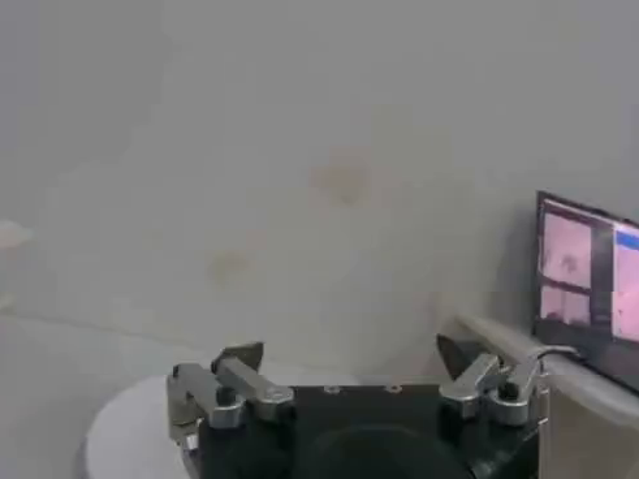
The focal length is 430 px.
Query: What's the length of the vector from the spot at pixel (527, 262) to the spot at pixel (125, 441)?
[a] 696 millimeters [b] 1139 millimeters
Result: [a] 696 millimeters
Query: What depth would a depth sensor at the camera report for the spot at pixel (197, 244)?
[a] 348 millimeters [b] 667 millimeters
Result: [b] 667 millimeters
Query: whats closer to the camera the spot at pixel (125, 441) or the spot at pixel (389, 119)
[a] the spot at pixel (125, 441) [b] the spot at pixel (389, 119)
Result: [a] the spot at pixel (125, 441)
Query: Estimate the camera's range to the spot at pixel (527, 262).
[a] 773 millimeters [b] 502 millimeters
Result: [a] 773 millimeters
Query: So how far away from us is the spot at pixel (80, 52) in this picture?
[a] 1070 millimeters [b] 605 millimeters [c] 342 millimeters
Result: [b] 605 millimeters
